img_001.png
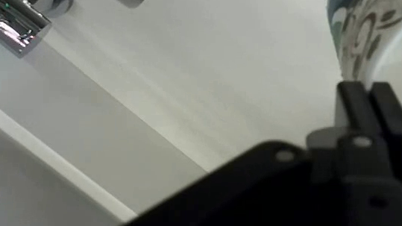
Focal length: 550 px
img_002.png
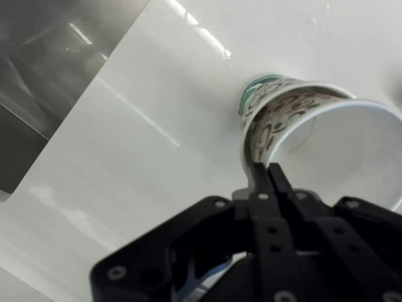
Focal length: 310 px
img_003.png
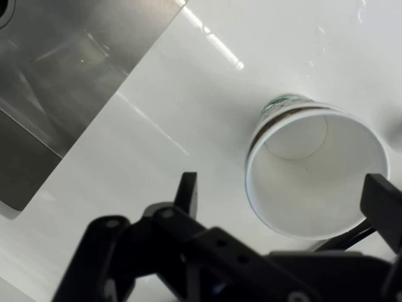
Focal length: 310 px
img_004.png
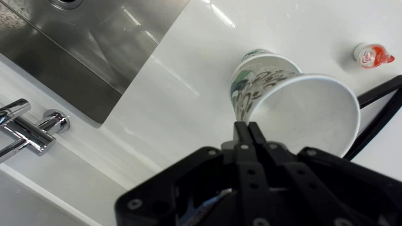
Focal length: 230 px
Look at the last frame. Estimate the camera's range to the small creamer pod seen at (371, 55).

31.9 centimeters

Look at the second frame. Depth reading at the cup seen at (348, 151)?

22.2 centimeters

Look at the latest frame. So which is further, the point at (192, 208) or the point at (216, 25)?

The point at (216, 25)

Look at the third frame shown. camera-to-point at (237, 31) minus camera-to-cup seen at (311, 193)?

4.1 centimeters

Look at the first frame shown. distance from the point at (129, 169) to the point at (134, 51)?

11.3 centimeters

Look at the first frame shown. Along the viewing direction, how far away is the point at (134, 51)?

53.7 centimeters

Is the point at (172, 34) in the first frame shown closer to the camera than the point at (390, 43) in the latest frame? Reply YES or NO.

NO

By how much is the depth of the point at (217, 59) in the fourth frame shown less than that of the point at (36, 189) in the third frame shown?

9.0 centimeters

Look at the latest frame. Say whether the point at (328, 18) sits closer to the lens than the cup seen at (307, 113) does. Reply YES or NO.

NO

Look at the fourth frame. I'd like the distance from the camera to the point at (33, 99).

46.9 centimeters

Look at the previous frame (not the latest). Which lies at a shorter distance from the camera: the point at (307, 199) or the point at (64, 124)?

The point at (307, 199)

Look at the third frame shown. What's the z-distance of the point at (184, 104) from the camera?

32.7 centimeters

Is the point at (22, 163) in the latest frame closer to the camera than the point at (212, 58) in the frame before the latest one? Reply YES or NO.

NO

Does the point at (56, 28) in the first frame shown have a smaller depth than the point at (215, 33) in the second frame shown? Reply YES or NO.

NO

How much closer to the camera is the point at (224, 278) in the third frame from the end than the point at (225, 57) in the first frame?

42.5 centimeters

